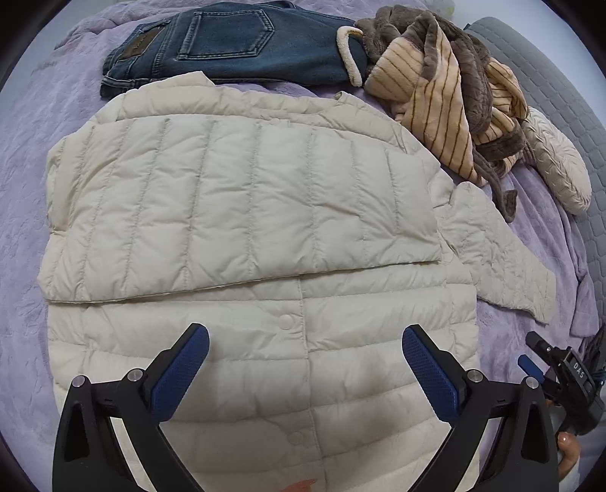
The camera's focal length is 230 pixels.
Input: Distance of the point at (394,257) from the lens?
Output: 18.8 cm
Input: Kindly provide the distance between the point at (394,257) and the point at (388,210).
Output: 4.1 cm
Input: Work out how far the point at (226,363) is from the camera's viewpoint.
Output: 12.9 cm
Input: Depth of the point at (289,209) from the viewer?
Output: 16.3 cm
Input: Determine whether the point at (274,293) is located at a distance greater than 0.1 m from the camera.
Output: yes
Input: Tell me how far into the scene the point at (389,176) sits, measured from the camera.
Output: 19.8 cm
